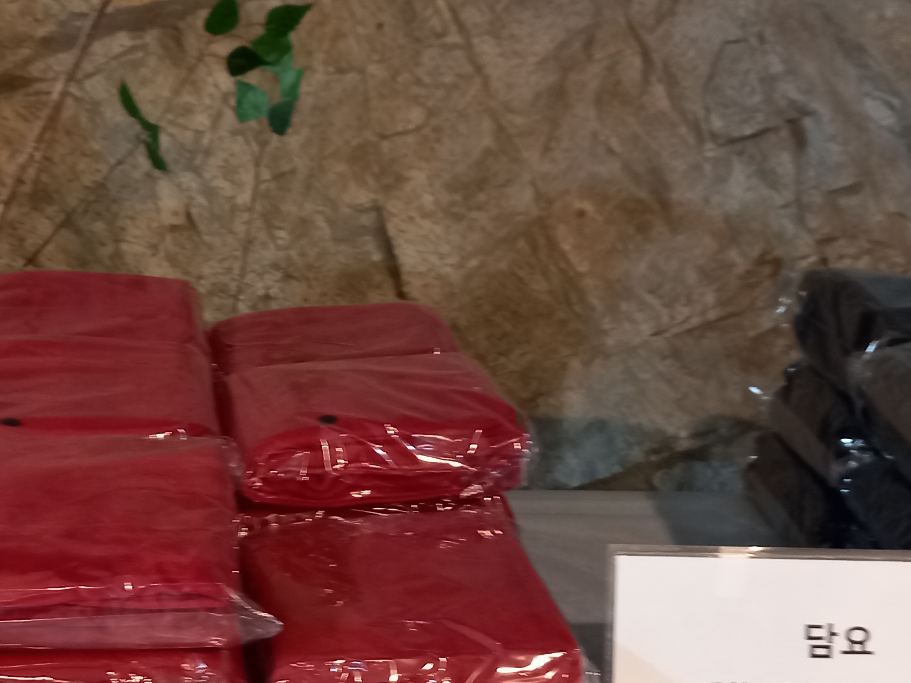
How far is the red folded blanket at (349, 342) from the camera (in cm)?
143.3
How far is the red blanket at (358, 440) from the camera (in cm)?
123.9
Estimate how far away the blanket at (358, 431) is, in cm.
123.9
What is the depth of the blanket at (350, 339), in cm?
143.3
